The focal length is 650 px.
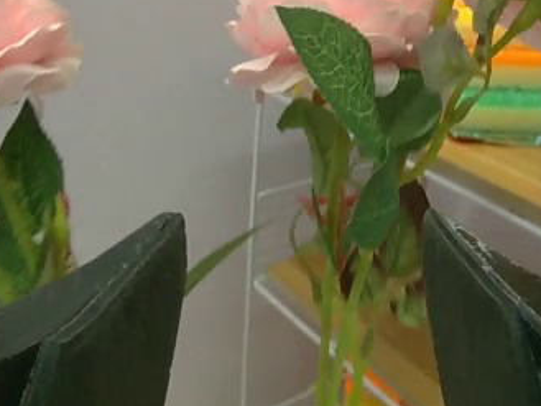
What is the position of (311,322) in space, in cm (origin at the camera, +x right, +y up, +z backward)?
(3.1, -8.8, -48.7)

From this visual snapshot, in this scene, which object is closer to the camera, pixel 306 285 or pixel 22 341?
pixel 22 341

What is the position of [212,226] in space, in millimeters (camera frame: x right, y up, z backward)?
(-47, -18, -540)

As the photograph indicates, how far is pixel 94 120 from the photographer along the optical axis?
468 millimetres

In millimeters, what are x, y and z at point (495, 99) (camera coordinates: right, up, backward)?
(126, 58, -351)

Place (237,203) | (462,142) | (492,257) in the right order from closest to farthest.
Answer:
(492,257) < (462,142) < (237,203)

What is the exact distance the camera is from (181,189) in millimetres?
516

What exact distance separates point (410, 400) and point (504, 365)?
13.43 inches

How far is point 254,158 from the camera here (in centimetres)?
52.5

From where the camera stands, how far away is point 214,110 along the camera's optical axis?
49.8 centimetres

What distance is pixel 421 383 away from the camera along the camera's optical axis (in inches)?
16.37

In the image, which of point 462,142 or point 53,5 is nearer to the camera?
point 53,5

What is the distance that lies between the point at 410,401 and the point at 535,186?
6.73 inches

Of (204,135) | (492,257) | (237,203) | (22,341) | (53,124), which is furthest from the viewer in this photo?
(237,203)

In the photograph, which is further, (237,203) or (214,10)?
(237,203)

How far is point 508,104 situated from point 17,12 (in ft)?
0.860

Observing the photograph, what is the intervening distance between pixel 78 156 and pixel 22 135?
257 mm

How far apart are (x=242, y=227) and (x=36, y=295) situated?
0.453 metres

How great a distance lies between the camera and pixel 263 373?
0.646 metres

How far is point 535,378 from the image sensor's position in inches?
2.92

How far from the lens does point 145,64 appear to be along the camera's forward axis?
1.513 ft

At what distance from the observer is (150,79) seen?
0.467 meters

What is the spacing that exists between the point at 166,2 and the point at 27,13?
26.5 cm
